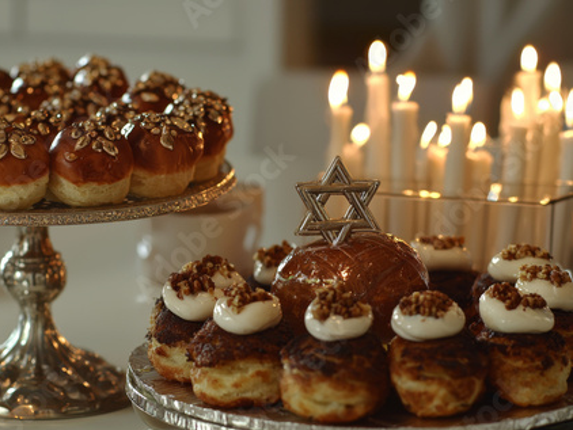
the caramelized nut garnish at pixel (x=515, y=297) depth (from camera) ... 884 mm.
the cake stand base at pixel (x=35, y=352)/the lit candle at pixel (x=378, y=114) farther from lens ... The lit candle.
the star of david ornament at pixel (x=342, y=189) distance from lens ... 939 mm.
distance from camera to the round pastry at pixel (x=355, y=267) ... 924 mm.
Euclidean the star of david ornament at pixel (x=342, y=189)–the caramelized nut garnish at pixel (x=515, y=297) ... 130 mm.
